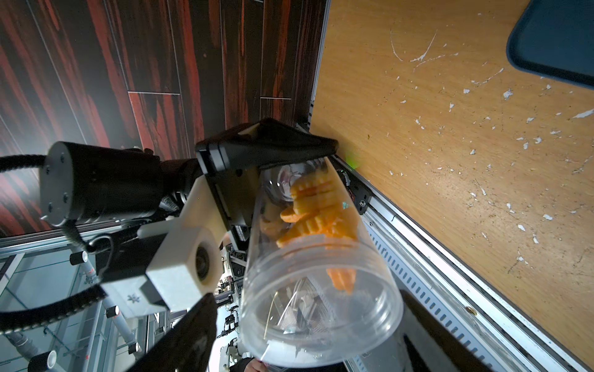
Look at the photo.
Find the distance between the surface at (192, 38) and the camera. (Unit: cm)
51.4 cm
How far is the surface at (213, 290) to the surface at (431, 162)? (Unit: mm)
393 mm
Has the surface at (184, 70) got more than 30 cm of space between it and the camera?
Yes
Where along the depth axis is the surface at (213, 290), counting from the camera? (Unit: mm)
115 mm
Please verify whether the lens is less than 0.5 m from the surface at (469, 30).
Yes
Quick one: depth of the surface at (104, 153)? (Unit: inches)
6.3 in
